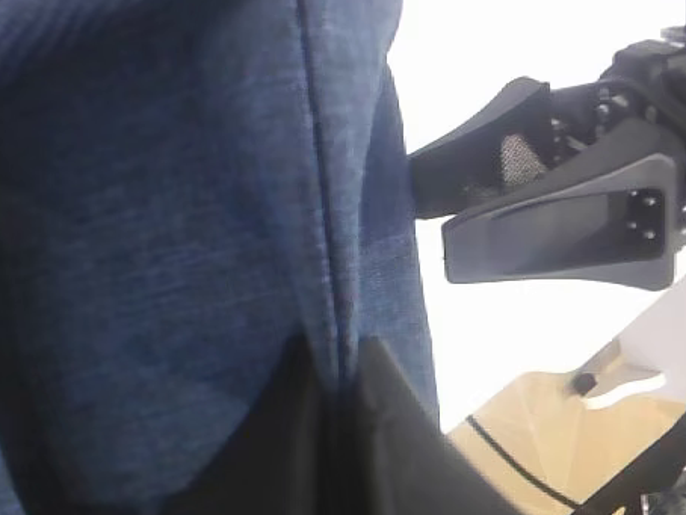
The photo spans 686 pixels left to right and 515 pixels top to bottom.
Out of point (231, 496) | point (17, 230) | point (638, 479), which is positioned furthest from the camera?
point (638, 479)

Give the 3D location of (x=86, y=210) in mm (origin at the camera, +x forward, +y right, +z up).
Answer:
(105, -36, 7)

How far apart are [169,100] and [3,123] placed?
0.075 feet

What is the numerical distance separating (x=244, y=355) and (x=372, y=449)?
0.101 feet

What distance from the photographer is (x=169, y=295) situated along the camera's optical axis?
0.109 metres

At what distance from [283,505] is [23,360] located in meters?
0.056

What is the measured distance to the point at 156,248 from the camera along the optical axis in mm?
107

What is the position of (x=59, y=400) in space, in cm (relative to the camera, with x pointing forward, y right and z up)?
(11.3, -4.2, -2.1)

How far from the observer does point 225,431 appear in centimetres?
11.4

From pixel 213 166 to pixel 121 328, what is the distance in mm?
28

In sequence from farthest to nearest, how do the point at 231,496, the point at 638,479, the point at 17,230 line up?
the point at 638,479 > the point at 17,230 > the point at 231,496

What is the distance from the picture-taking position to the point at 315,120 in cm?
9.3

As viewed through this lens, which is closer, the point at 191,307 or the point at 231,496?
the point at 231,496

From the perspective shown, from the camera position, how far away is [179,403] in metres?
0.112

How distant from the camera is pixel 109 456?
115 millimetres

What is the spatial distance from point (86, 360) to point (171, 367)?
0.042 ft

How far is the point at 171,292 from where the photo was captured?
108 millimetres

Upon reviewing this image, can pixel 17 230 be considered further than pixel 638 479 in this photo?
No

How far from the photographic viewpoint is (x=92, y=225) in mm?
106

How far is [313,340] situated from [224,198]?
24mm

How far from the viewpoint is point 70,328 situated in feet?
0.361

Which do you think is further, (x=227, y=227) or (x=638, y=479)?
(x=638, y=479)

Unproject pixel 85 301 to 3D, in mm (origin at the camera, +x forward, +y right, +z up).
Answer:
(109, -38, -6)
